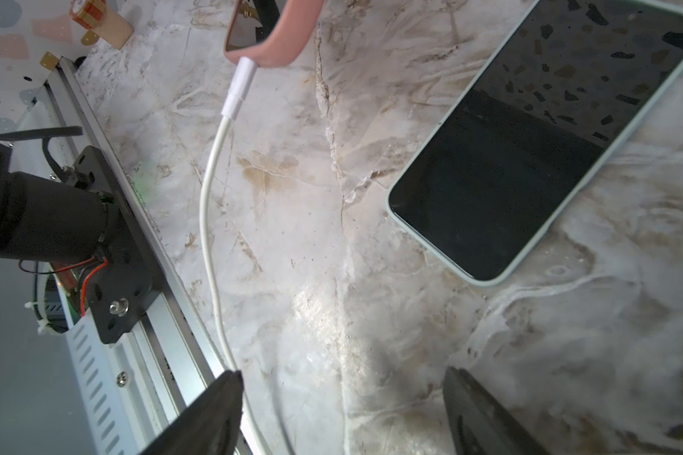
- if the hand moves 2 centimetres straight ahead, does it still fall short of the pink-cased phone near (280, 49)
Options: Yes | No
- Yes
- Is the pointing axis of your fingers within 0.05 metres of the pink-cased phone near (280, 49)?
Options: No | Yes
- No
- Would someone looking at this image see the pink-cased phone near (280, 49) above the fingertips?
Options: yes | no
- yes
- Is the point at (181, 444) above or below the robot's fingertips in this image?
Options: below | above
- below
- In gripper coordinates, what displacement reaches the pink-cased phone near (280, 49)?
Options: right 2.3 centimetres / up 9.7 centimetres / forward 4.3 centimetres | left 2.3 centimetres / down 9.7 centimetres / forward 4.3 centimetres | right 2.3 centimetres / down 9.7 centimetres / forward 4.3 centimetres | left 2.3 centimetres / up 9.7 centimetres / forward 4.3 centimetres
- left 2.3 centimetres / up 9.7 centimetres / forward 4.3 centimetres
